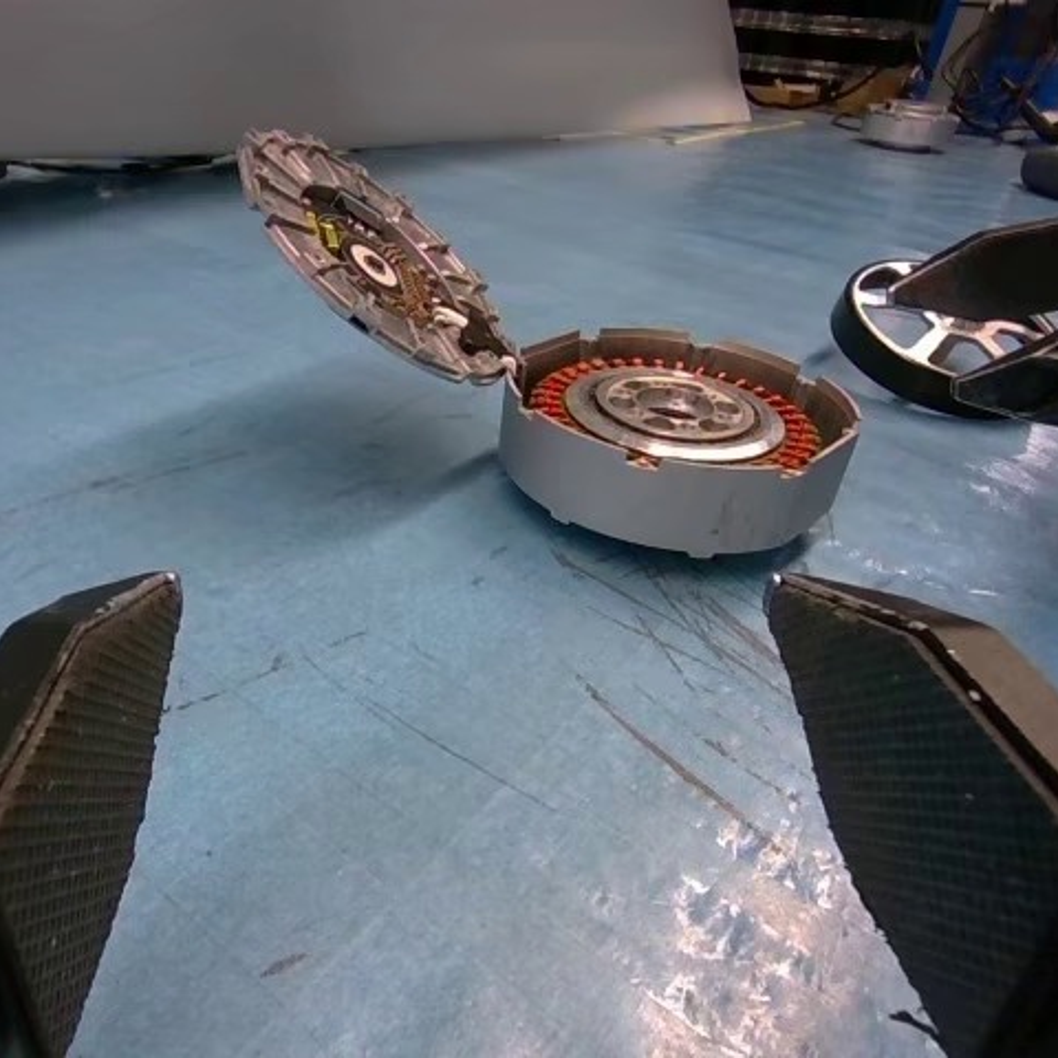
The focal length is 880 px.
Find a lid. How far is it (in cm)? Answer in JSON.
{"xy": [353, 236], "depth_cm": 24.2}
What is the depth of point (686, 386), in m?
0.252
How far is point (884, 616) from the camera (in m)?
0.079
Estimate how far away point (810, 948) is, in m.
0.134
